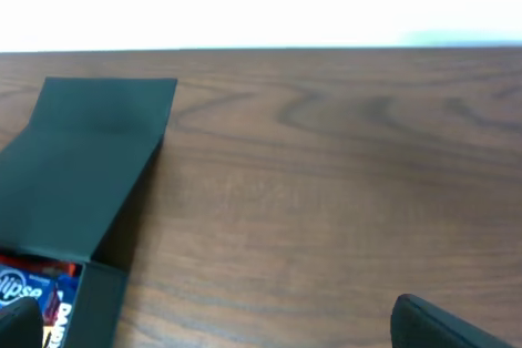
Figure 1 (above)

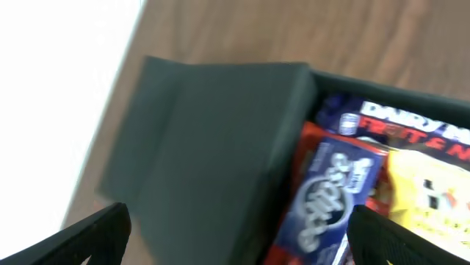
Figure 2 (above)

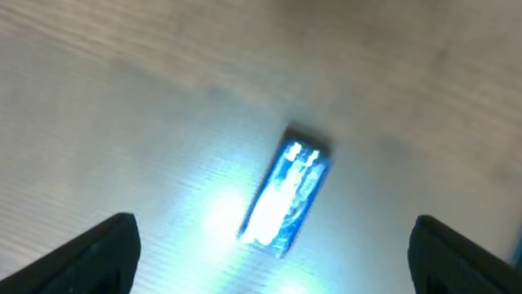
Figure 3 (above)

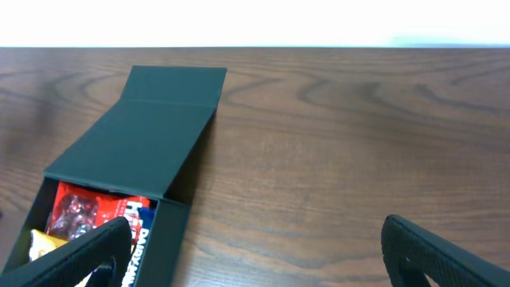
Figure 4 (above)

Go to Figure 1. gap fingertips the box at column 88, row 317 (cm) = 26.4
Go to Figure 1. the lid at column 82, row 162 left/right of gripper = left
